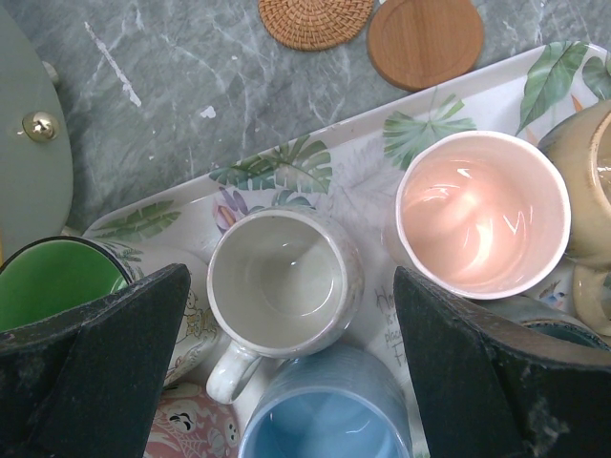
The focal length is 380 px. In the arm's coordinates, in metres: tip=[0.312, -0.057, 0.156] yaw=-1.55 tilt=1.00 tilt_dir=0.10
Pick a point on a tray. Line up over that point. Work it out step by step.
Tray: at (342, 169)
Spot straight below the gripper: (331, 279)
Offset right in the image ≈ 0.009 m
Offset up in the image ≈ 0.087 m
Image right, in the arm's axes = (cos(yaw), sin(yaw)) = (cos(-1.55), sin(-1.55)) = (0.021, -1.000)
Image up, in the arm's axes = (-sin(yaw), cos(yaw)) = (1.000, 0.021)
Move = offset right * image right + offset up * image up = 0.009 * (0.021, -1.000) + 0.087 * (1.000, 0.021) = (0.087, -0.007) m
New position = tip + move = (0.312, -0.057) + (0.087, -0.007) = (0.399, -0.064) m
Length of the move = sqrt(0.087^2 + (-0.007)^2) = 0.087 m
Lined up to begin with (within 0.02 m)? 0.087 >= 0.02, so no
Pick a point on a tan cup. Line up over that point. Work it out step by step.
Tan cup: at (578, 147)
Spot straight below the gripper: (331, 279)
Offset right in the image ≈ 0.136 m
Offset up in the image ≈ 0.069 m
Image right, in the arm's axes = (cos(yaw), sin(yaw)) = (cos(-1.55), sin(-1.55)) = (0.021, -1.000)
Image up, in the arm's axes = (-sin(yaw), cos(yaw)) = (1.000, 0.021)
Move = offset right * image right + offset up * image up = 0.136 * (0.021, -1.000) + 0.069 * (1.000, 0.021) = (0.072, -0.135) m
New position = tip + move = (0.312, -0.057) + (0.072, -0.135) = (0.384, -0.192) m
Length of the move = sqrt(0.072^2 + (-0.135)^2) = 0.153 m
Lined up to begin with (within 0.02 m)? 0.153 >= 0.02, so no
